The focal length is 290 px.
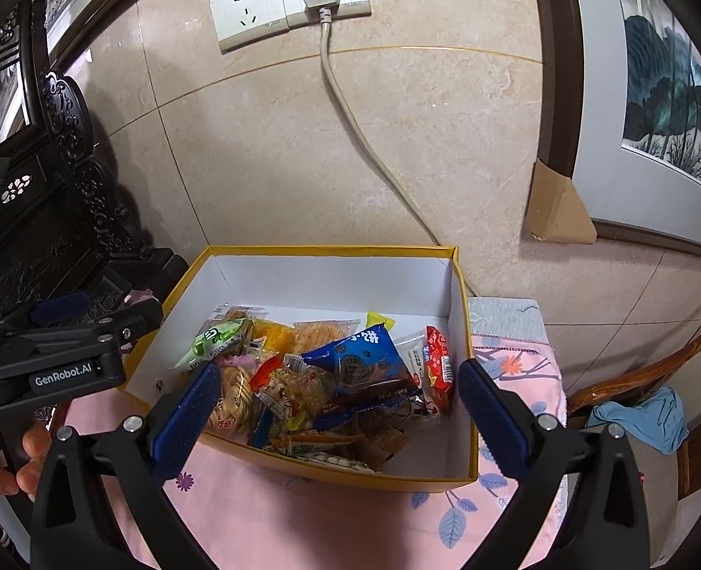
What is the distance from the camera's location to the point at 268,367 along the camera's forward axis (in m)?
0.287

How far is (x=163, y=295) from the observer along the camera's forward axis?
0.419 metres

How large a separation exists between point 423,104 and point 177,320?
370mm

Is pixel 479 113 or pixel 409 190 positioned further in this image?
pixel 409 190

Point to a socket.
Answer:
[288, 10]

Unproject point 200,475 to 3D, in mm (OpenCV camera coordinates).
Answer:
(-169, 220, 241)

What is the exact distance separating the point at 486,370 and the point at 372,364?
0.516 ft

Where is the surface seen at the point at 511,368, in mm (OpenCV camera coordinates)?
(197, 103, 301)

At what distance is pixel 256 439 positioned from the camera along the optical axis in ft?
0.799

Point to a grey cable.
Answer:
[367,140]

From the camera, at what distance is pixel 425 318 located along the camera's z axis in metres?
0.371

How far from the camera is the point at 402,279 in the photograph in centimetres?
33.2

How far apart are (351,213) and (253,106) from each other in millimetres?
182

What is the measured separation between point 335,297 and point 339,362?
5.28 inches

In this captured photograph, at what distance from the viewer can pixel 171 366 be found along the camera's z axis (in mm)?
286

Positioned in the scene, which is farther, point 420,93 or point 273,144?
point 273,144

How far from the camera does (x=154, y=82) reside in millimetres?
244

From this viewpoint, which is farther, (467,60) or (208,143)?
(208,143)

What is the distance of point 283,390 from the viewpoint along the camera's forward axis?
26.7 cm
